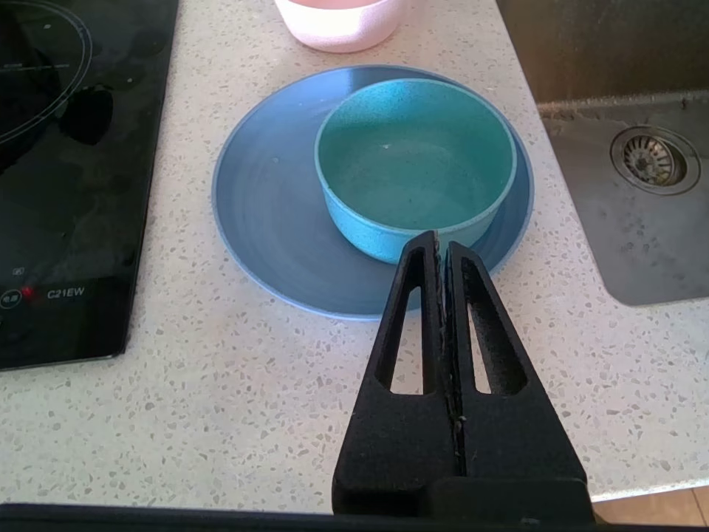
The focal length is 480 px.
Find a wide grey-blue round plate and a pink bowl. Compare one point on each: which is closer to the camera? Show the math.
Wide grey-blue round plate: pixel (291, 250), depth ≈ 28.5 cm
Pink bowl: pixel (340, 26), depth ≈ 37.1 cm
Compare the depths: 28.5 < 37.1
Closer to the camera: wide grey-blue round plate
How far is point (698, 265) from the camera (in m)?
0.592
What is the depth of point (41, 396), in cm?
24.9
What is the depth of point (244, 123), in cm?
31.7
